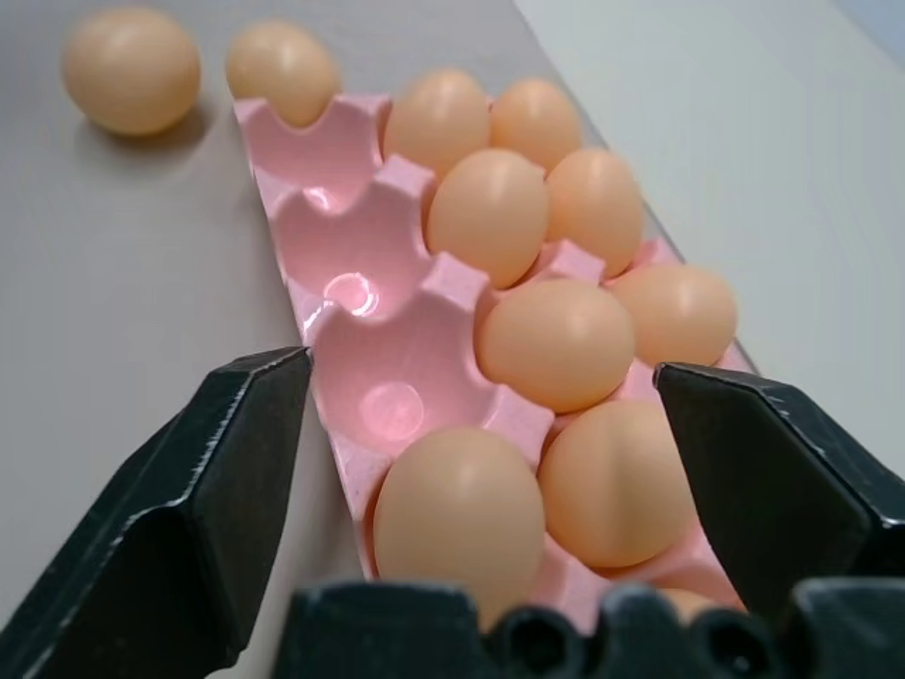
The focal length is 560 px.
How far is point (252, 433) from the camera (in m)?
0.07
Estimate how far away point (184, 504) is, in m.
0.06
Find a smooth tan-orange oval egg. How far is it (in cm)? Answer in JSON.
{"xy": [460, 508], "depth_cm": 11.9}
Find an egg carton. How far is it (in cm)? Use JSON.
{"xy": [369, 335], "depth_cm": 16.1}
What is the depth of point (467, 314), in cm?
15.9
